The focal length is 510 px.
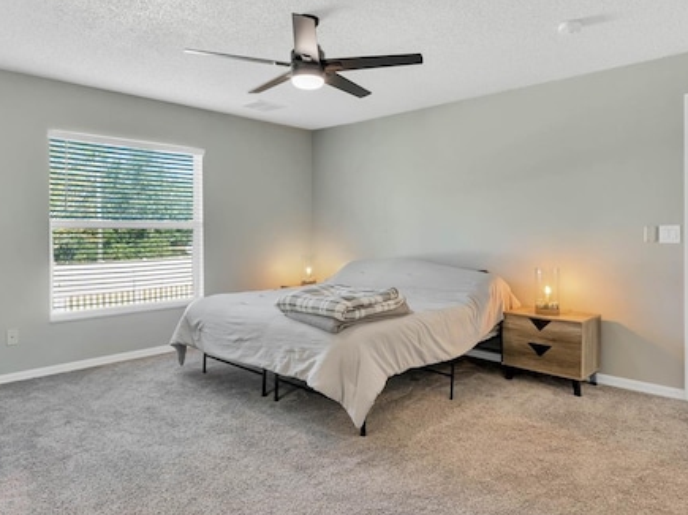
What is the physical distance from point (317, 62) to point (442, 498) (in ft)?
7.12

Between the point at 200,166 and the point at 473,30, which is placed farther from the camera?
the point at 200,166

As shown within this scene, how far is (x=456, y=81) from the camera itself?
4.04 meters

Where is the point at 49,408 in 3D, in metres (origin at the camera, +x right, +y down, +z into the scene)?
(-1.90, 0.98, 3.48)

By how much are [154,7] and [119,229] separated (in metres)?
2.43

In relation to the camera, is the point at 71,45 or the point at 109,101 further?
the point at 109,101

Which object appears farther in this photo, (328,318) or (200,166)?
(200,166)

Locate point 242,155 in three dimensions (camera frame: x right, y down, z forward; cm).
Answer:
(-108, -110, 548)

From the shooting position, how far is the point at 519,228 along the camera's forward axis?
169 inches

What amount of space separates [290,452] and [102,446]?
40.5 inches

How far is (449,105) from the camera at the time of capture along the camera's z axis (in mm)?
4709

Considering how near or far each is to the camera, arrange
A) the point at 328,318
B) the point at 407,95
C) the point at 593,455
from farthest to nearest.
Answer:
the point at 407,95
the point at 328,318
the point at 593,455

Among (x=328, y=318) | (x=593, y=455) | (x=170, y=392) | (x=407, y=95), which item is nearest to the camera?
(x=593, y=455)

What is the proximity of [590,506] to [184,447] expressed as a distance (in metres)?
2.02

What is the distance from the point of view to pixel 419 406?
3380 mm

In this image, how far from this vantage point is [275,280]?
19.2ft

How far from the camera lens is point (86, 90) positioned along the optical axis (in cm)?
437

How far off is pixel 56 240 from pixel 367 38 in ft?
10.1

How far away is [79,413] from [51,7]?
2427 millimetres

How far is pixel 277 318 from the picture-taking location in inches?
134

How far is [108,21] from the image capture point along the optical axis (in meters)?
2.97

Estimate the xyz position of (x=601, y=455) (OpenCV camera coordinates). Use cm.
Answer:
(134, 103, 261)

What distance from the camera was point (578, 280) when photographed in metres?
3.95
